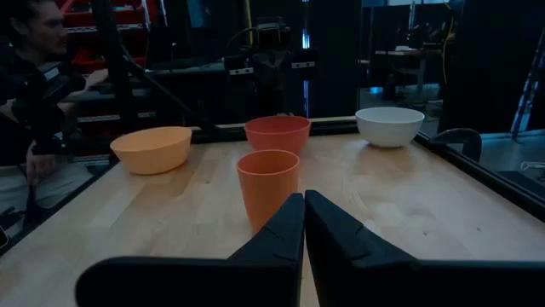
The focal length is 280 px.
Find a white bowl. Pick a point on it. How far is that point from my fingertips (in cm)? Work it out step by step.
Where the fingertips would meet: at (301, 201), depth ≈ 10.9 cm
White bowl: at (388, 124), depth ≈ 58.5 cm
Forward = object depth − fingertip depth = 58.5 − 10.9 = 47.6 cm
Right of the fingertips ≈ 23.2 cm
Down from the fingertips ≈ -8.1 cm
Distance = √(forward² + right² + down²) = √(47.6² + 23.2² + (-8.1)²) = 53.6 cm
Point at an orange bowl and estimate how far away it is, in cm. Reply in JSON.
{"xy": [152, 149], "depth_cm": 53.6}
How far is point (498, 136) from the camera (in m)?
2.939
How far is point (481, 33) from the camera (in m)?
2.588
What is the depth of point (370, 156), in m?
0.600
